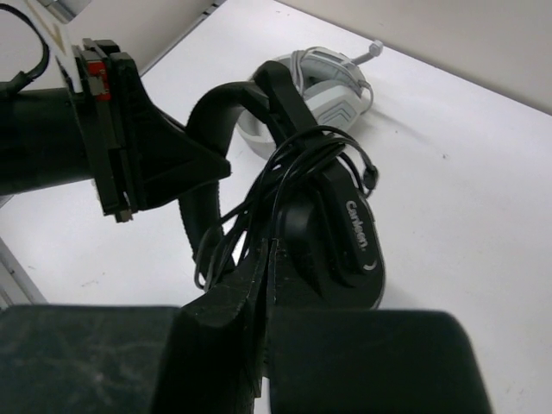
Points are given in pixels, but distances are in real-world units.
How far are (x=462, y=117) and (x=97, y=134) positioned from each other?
1.686 ft

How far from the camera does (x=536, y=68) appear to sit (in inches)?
18.13

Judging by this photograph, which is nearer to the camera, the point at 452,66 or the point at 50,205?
the point at 452,66

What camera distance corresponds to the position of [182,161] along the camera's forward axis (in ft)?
0.782

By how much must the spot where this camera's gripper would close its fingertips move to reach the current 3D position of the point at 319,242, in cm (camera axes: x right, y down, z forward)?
(2.2, -0.2, 0.5)

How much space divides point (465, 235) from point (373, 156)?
0.171m

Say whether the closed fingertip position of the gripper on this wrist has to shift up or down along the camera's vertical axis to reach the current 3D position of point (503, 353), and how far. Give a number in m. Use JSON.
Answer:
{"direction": "down", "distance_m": 0.152}

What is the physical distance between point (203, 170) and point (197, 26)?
61.4 centimetres

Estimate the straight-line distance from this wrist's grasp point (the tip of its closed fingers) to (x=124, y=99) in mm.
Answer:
119

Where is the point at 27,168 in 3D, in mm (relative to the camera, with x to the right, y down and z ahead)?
(-142, -20, 186)

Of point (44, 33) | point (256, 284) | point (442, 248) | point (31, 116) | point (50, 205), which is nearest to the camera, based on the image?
point (256, 284)

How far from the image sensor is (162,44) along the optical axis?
74.3 centimetres

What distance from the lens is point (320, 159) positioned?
0.151 metres

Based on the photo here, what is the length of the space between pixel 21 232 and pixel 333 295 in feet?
2.096

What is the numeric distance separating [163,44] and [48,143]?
0.660 meters

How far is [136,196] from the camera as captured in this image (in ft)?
0.722

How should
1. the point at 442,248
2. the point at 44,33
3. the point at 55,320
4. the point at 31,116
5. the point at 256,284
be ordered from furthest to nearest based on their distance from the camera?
the point at 442,248 → the point at 31,116 → the point at 44,33 → the point at 256,284 → the point at 55,320

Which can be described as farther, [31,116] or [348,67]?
[348,67]

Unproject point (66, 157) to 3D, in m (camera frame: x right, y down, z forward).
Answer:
(-0.125, -0.027, 0.193)

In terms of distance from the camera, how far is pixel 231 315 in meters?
0.068

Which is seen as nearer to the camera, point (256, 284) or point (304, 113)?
point (256, 284)

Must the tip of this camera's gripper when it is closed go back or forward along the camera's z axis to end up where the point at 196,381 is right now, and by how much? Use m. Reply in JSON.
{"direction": "back", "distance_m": 0.108}

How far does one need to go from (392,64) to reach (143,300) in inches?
21.95

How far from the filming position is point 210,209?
0.275 meters

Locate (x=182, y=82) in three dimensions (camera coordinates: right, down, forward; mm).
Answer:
(-198, -239, 660)

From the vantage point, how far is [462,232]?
0.449 meters

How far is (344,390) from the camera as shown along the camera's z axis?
29 mm
